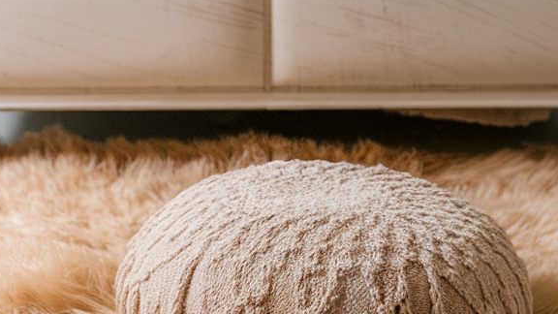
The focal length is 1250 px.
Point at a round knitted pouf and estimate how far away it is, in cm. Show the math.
Pixel: (326, 295)
Endpoints: (117, 279), (529, 306)
Size in the image = √((529 − 117)² + (306 − 279)²) = 413 px
True size ≈ 62.4 cm
Distance = focal length × true size / size in the image = 1250 × 62.4 / 413 = 188.9 cm
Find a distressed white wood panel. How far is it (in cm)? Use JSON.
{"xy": [449, 29], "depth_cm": 279.7}
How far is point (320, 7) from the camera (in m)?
2.787
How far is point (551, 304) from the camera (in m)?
2.176
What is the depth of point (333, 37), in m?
2.801
